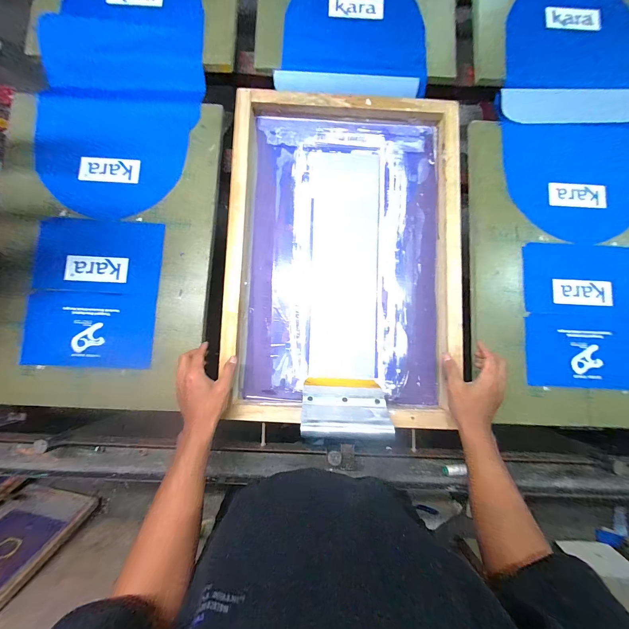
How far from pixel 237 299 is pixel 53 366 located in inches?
15.53

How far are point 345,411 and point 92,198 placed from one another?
0.698 meters

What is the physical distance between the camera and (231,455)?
54.2 centimetres

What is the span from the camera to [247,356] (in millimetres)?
562

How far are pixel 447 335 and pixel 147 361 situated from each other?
590mm

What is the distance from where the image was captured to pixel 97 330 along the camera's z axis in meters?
0.565

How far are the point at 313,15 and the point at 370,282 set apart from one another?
63.0 cm

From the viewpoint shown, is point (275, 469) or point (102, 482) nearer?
point (275, 469)

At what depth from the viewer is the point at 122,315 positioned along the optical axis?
0.569 meters

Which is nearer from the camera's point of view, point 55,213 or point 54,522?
point 55,213

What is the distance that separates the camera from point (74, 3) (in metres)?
0.645

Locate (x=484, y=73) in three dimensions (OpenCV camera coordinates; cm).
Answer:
(38.3, -54.3, 63.7)

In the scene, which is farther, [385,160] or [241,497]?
[385,160]

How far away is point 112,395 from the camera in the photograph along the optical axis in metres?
0.563

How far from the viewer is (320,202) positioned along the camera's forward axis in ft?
1.958

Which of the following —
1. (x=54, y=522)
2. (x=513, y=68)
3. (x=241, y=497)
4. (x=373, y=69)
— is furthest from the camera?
(x=54, y=522)

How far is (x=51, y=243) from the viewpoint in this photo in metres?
0.578

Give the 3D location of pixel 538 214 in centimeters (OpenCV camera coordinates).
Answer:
(59.8, -26.7, 75.6)

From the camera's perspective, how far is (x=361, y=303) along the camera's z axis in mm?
582

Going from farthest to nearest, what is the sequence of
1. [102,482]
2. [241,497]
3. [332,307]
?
[102,482] → [332,307] → [241,497]

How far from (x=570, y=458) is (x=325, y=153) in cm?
78.4

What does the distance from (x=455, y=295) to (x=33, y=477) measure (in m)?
1.696

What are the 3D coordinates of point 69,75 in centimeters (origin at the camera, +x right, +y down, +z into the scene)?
(-52.9, -51.6, 61.0)
